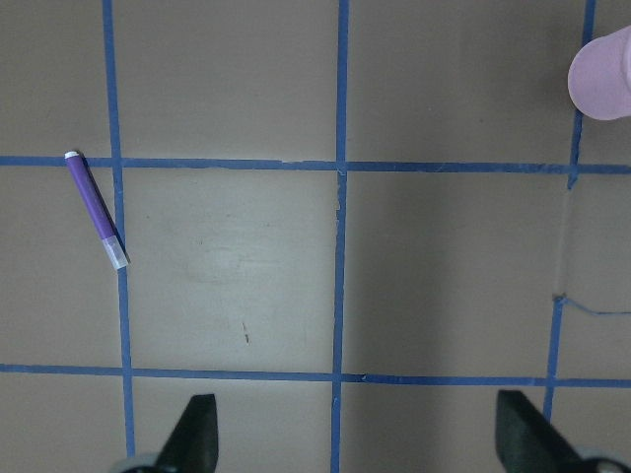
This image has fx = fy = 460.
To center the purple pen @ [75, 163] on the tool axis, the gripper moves 27.4 centimeters left and 10.0 centimeters up.
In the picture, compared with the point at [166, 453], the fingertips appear higher.
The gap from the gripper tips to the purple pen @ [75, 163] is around 44.8 centimeters.
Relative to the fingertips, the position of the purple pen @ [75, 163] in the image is higher.
